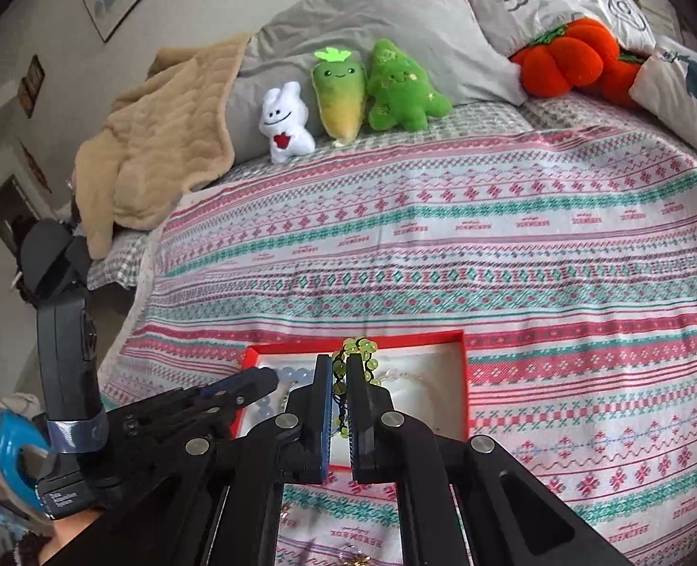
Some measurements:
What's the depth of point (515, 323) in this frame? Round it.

21 cm

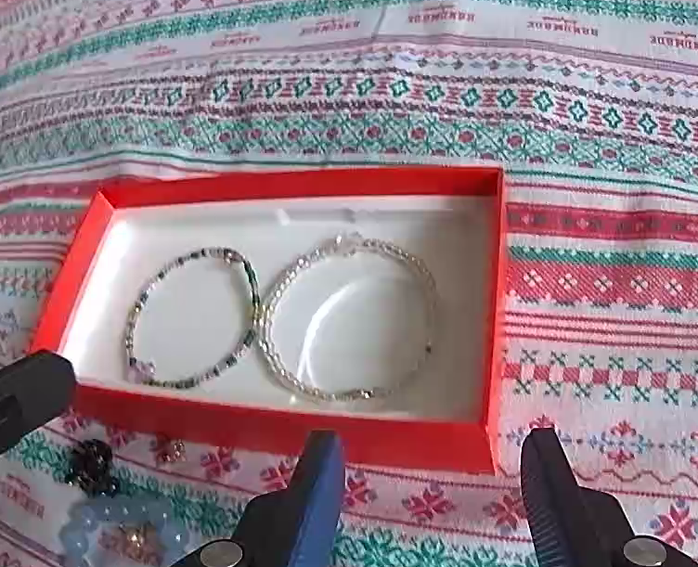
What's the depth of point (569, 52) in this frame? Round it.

28 cm

